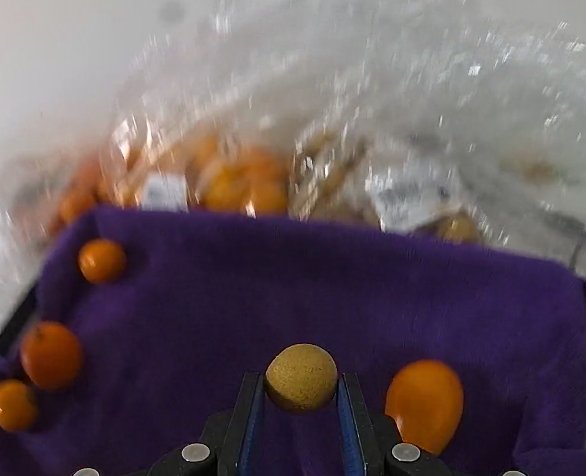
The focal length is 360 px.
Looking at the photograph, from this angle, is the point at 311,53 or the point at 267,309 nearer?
the point at 267,309

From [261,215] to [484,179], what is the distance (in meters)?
0.129

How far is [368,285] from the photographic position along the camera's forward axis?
18.1 centimetres

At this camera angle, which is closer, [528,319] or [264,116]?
[528,319]

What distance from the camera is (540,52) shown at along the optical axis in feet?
0.514

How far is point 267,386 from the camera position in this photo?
108 millimetres

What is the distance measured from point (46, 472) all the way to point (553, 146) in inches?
14.82

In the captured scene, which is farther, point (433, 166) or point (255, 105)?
point (255, 105)

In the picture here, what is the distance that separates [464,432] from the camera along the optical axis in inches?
4.88

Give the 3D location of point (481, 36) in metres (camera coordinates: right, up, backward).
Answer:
(0.115, 0.132, -0.182)

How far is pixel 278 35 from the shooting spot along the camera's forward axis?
0.236 m

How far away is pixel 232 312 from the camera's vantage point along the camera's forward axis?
0.645 ft

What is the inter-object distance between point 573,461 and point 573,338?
0.185 ft

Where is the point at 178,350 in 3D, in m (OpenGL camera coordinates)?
(-0.063, -0.060, -0.185)

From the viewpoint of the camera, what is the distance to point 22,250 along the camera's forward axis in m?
0.255

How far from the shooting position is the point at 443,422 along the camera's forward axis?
0.110 meters

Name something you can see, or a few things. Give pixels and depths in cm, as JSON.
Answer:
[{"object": "small yellowish-brown round fruit", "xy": [301, 377], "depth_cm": 10.6}]

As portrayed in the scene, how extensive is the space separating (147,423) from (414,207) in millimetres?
181
